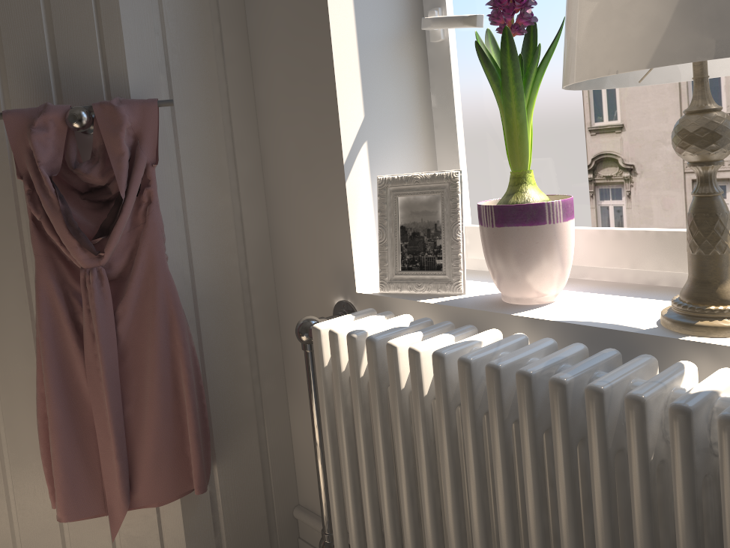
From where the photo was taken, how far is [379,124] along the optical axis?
132cm

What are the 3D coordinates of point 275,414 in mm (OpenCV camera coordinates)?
(-206, 319, 1558)

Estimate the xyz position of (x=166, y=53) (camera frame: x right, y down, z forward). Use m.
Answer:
(-0.41, -0.45, 1.31)

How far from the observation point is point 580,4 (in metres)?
0.79

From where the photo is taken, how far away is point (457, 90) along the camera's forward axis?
1341 mm

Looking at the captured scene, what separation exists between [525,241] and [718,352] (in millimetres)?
321

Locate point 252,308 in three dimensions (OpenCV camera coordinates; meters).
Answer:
(-0.25, 0.08, 1.50)

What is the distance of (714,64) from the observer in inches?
37.8

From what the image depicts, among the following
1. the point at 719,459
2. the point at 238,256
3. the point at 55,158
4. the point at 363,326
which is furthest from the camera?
the point at 238,256

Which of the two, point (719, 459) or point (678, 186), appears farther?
point (678, 186)

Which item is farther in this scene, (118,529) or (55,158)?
(118,529)

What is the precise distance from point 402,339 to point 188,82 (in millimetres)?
735

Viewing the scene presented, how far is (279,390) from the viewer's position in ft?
5.13

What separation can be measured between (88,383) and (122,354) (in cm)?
8

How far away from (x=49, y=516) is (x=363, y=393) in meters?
0.81

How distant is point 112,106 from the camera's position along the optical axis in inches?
48.8

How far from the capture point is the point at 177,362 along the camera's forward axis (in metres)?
1.36

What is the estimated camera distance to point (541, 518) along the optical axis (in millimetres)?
858

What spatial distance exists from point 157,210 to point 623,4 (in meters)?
0.93

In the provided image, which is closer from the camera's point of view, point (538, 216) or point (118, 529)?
point (538, 216)

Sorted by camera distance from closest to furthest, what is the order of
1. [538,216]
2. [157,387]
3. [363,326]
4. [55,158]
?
[538,216], [363,326], [55,158], [157,387]

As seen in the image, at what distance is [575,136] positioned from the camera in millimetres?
1163

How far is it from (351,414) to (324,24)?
2.37 ft
